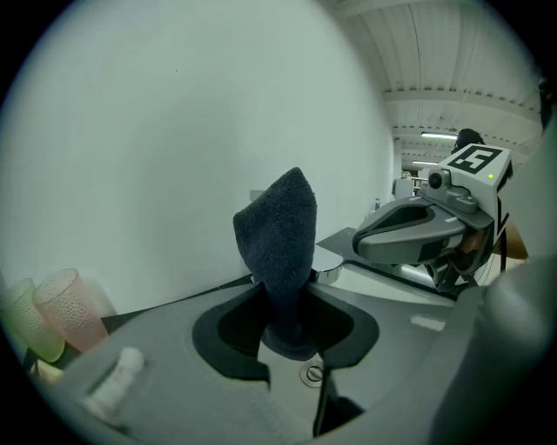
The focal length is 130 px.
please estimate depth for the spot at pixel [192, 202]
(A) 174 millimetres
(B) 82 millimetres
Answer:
A
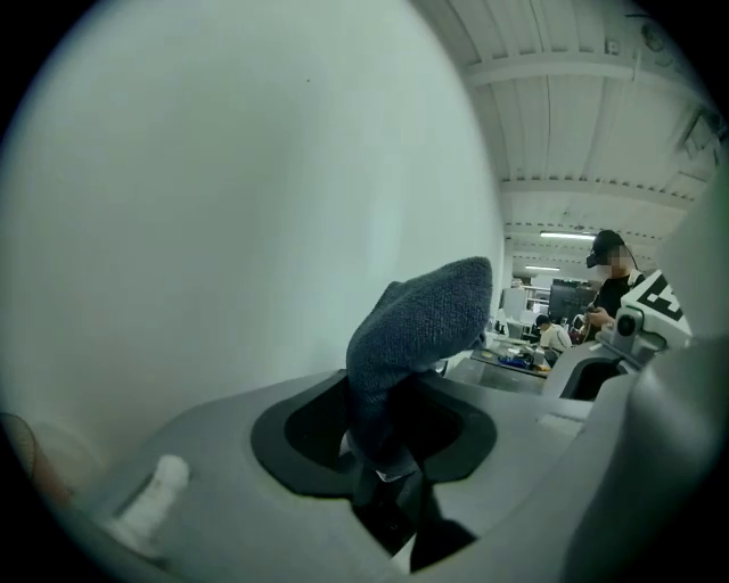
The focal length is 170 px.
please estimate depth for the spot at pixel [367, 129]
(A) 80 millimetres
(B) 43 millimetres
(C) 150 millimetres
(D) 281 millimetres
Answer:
C
